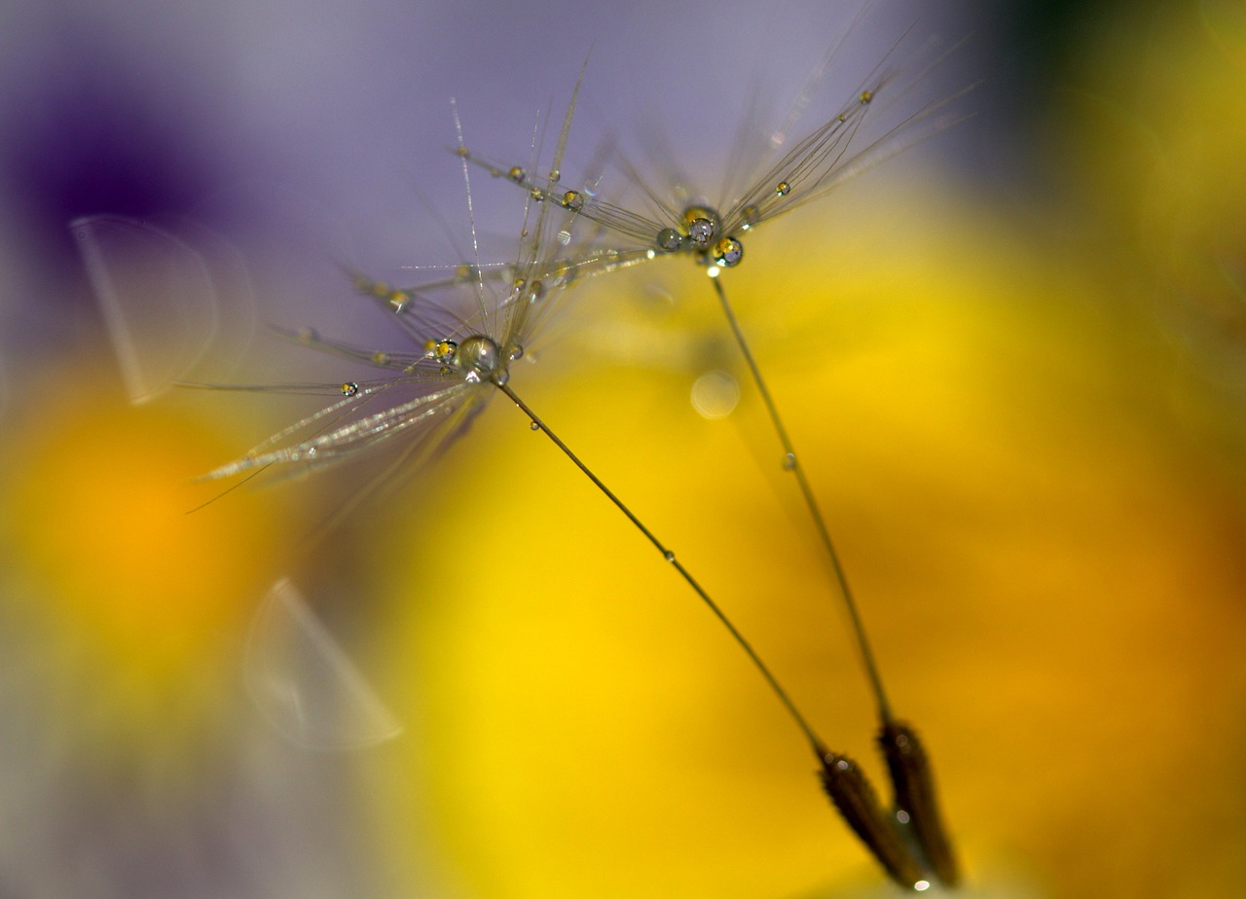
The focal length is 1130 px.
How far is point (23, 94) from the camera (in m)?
0.03
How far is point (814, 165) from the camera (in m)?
0.02
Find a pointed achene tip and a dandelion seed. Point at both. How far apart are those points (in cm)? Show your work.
Pointed achene tip: at (919, 797), depth: about 2.1 cm
Dandelion seed: at (726, 253), depth: about 2.1 cm
Gap in the image plane: about 1.1 cm
Depth gap = 2.1 - 2.1 = 0.0 cm
Distance = sqrt(gap in the image plane^2 + depth gap^2) = sqrt(1.1^2 + 0.0^2) = 1.1 cm
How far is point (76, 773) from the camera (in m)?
0.03
